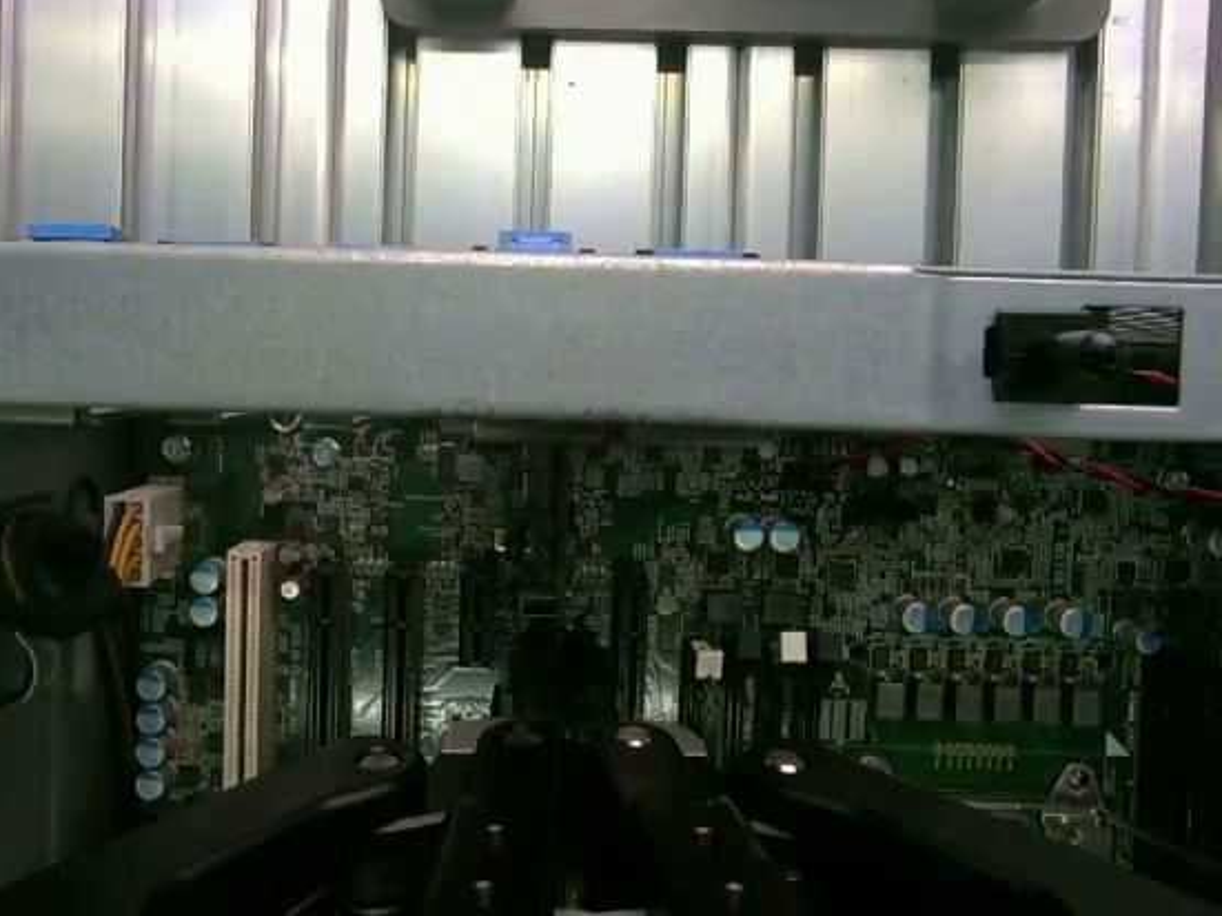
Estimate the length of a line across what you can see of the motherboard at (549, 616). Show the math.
True size ≈ 28.0 cm
Edges: (138, 612), (1167, 624)
Size in pixels = √((1167 - 138)² + (624 - 612)²) = 1029 px
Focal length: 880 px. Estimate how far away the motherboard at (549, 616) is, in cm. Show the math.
Distance = focal length · true size / size in pixels = 880 · 28.0 / 1029 = 23.9 cm
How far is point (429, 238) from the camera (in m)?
0.257
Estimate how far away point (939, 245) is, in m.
0.255
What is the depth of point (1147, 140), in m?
0.252
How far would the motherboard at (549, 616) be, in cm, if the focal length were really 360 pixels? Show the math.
Distance = focal length · true size / size in pixels = 360 · 28.0 / 1029 = 9.8 cm
